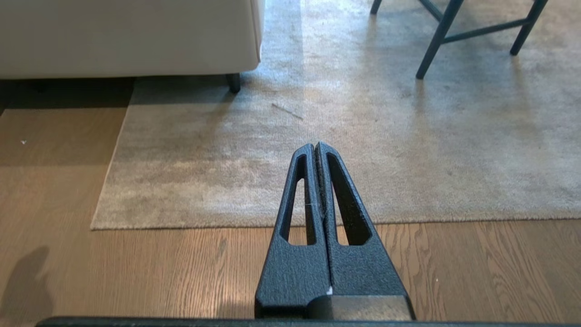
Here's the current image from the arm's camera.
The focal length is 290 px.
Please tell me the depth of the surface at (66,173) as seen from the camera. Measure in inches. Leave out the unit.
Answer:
32
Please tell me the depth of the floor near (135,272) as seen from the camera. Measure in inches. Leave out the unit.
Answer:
28
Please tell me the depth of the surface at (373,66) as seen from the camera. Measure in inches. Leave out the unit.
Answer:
39
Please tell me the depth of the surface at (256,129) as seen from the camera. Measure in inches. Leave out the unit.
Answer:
35
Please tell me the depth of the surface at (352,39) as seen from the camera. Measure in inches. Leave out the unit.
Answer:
42
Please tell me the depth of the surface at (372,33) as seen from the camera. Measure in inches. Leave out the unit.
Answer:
42
